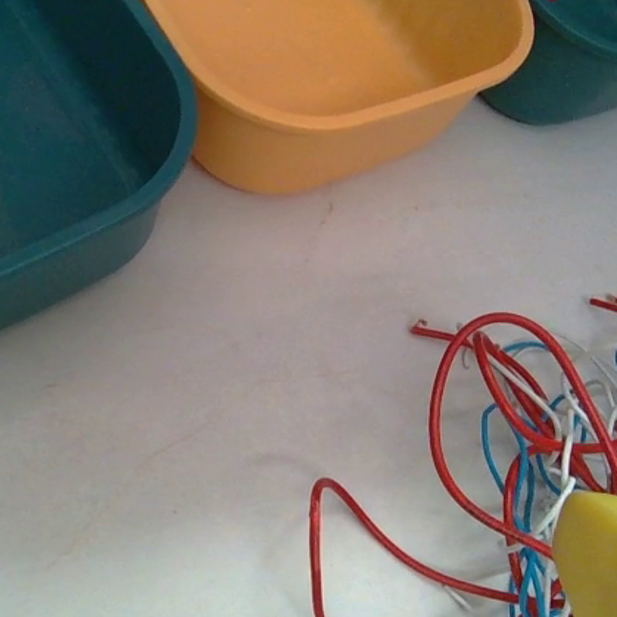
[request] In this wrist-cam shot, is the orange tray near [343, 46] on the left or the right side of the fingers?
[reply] Right
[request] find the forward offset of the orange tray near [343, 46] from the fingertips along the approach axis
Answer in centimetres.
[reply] Around 26.5 centimetres
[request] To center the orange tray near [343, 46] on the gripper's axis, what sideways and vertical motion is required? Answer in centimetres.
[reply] Right by 4.4 centimetres, up by 6.6 centimetres
